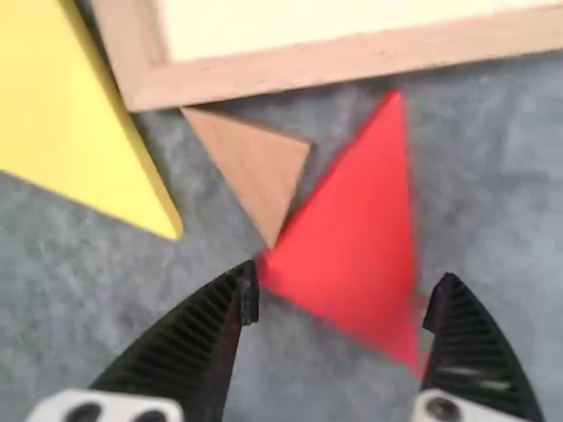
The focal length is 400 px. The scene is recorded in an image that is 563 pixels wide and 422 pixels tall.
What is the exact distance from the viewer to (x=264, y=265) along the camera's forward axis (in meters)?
0.125

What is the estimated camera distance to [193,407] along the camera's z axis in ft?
0.245

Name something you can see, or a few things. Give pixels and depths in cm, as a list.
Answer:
- red triangle [361,229]: 11.9 cm

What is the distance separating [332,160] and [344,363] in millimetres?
82

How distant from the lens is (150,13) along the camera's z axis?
3.76 inches

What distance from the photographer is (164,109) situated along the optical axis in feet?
0.354

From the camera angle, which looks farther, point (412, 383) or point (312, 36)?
point (412, 383)

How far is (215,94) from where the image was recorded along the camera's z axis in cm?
9.7

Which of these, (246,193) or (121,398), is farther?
(246,193)

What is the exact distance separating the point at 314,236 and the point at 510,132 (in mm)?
64

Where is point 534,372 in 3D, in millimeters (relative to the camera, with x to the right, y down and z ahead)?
(96, 64, 157)

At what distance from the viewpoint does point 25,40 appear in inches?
3.53

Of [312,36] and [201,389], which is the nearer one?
[201,389]

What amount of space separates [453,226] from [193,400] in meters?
0.093

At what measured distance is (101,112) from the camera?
0.322ft

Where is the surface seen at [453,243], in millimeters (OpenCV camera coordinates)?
(53, 10, 130)

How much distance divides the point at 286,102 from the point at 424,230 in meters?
0.060

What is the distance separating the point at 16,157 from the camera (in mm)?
101
